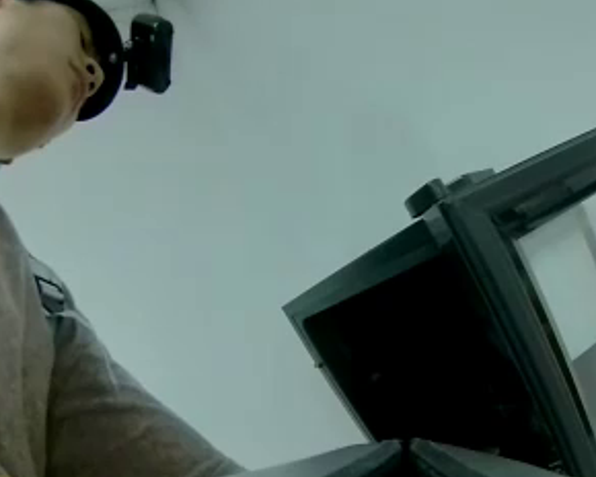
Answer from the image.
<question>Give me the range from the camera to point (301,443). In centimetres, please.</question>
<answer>93.9</answer>
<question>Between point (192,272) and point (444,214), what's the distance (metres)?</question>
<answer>1.013</answer>
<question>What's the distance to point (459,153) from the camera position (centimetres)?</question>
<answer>63.0</answer>
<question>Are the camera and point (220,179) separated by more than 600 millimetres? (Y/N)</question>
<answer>Y</answer>
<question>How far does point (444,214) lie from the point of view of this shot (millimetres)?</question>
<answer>167</answer>
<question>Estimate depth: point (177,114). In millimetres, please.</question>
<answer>1283</answer>
